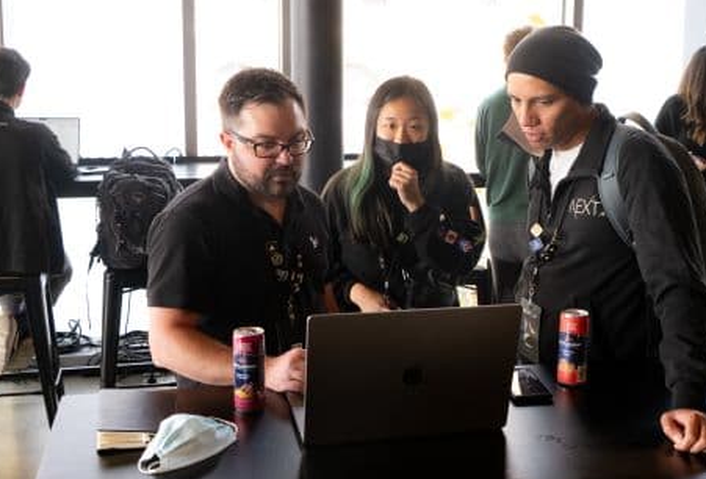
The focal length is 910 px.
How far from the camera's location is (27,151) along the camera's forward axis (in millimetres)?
3459

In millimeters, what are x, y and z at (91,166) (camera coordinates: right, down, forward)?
(-1269, -353, 4382)

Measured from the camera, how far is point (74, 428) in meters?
1.70

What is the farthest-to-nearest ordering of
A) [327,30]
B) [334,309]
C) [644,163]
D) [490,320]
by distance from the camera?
[327,30] > [334,309] > [644,163] > [490,320]

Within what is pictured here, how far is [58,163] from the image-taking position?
3.70m

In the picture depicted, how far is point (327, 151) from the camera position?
4508 millimetres

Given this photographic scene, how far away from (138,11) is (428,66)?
1639mm

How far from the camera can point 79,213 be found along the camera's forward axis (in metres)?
4.82

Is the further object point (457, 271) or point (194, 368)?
point (457, 271)

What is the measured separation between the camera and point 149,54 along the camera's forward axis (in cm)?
479

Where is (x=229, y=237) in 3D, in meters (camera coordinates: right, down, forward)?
(-0.26, 0.00, 1.92)

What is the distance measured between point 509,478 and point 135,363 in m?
3.37

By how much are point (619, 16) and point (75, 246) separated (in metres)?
3.51

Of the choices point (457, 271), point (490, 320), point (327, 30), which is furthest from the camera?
point (327, 30)

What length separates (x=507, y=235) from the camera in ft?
12.5

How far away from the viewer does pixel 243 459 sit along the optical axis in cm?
155

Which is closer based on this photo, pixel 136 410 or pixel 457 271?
pixel 136 410

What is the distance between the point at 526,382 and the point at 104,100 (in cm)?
344

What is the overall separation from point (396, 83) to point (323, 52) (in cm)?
176

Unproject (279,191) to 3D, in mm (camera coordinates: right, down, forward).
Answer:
(-159, -103, 1961)

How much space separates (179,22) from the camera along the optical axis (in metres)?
4.81

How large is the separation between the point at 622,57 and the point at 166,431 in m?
4.78
